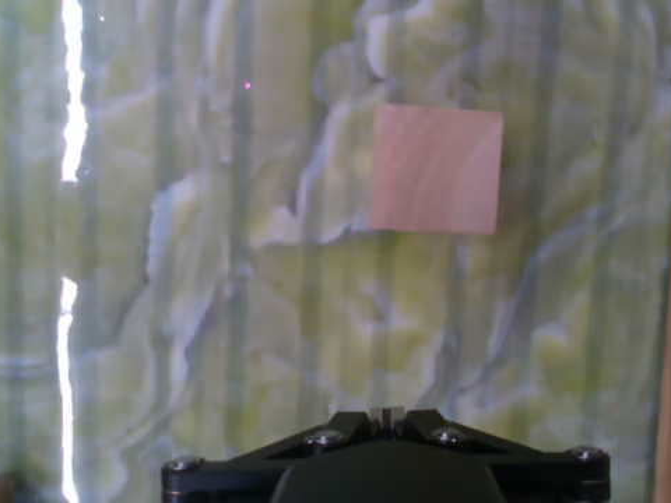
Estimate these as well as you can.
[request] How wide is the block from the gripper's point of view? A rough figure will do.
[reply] 5 cm
